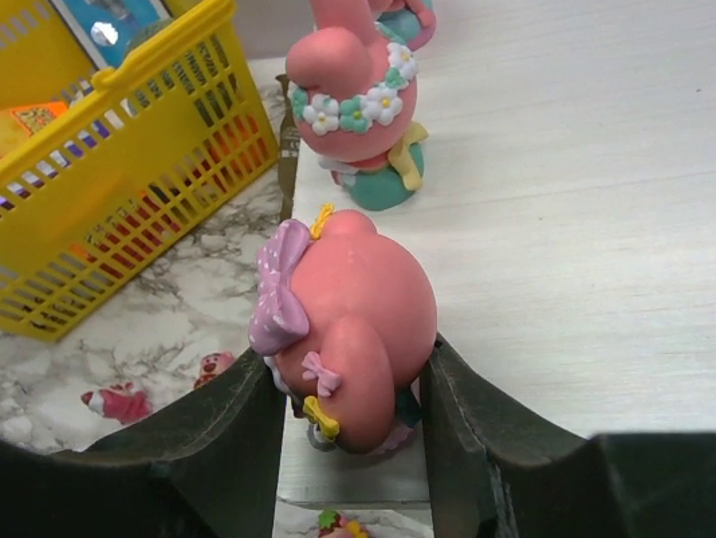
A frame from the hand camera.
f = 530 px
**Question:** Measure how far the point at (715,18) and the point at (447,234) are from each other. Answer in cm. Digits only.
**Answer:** 13.4

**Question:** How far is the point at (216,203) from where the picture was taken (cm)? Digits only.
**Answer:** 68.4

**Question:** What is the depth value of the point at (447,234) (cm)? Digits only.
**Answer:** 17.8

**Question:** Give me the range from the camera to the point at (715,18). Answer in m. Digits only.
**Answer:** 0.192

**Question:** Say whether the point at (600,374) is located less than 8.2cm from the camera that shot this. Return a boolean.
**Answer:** False

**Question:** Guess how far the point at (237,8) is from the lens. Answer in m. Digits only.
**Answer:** 0.778

